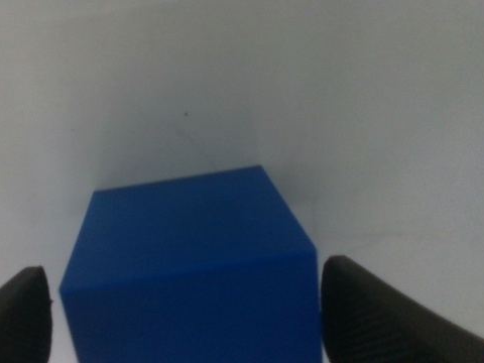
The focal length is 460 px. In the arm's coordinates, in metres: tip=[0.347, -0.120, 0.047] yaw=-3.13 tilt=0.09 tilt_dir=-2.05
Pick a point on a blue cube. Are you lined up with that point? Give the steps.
Blue cube: pixel (191, 263)
Spot straight below the gripper: (194, 293)
Offset right in the image ≈ -0.003 m
Offset up in the image ≈ 0.020 m
Image right, in the arm's axes = (cos(yaw), sin(yaw)) = (cos(-3.13), sin(-3.13)) = (-1.000, -0.012)
Image up, in the arm's axes = (-sin(yaw), cos(yaw)) = (0.012, -1.000)
Move = offset right · image right + offset up · image up = -0.003 · (-1.000, -0.012) + 0.020 · (0.012, -1.000) = (0.003, -0.020) m
New position = tip + move = (0.347, -0.120) + (0.003, -0.020) = (0.350, -0.140) m
Length of the move = √(0.003² + (-0.020)²) = 0.02022 m
Lined up (within 0.02 m)? 0.02022 ≥ 0.02, so no
